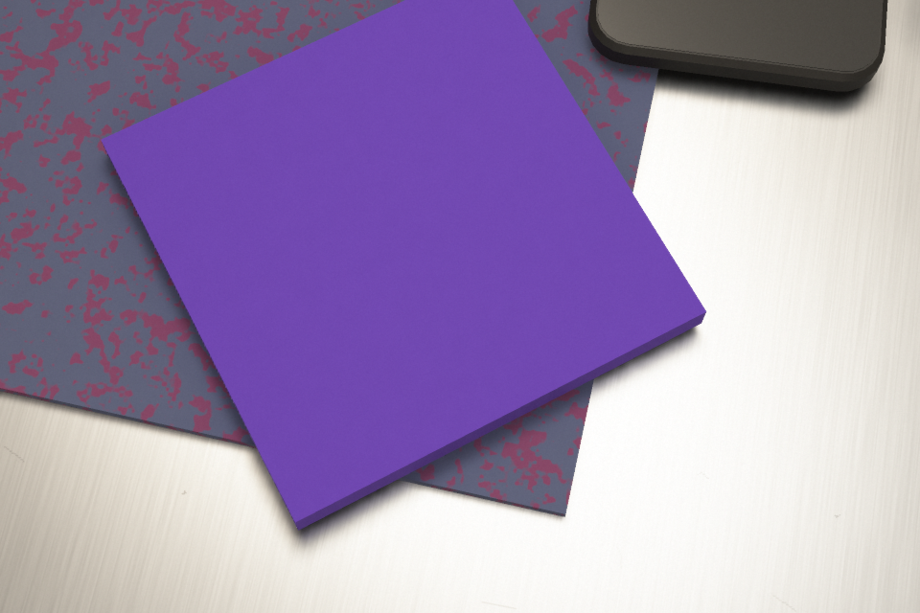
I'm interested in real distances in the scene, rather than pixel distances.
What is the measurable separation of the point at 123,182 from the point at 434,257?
76 millimetres

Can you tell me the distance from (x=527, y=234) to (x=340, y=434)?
64mm

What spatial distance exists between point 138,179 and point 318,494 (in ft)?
0.289

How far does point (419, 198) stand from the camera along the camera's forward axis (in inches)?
15.29

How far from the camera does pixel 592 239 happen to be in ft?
1.264

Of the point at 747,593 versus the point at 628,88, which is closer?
the point at 747,593

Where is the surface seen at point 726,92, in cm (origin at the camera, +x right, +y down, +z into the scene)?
(6.6, -5.3, 41.1)

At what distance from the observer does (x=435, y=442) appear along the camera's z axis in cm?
36.8

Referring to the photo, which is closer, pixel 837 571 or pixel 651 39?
pixel 837 571

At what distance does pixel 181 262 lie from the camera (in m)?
0.382

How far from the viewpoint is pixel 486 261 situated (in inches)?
15.08

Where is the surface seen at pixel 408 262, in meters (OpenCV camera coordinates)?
(-0.012, -0.010, 0.383)

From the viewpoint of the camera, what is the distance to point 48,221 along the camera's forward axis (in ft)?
1.293

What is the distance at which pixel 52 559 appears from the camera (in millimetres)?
369

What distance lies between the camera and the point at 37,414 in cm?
38.0

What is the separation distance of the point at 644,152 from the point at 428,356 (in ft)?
0.255

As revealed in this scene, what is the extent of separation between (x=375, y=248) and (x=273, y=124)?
0.040 meters

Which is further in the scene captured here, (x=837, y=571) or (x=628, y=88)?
(x=628, y=88)

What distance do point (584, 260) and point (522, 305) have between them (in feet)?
0.060

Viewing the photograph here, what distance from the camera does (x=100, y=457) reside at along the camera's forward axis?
377 millimetres

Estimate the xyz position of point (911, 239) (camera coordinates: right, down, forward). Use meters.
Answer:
(0.109, -0.016, 0.397)
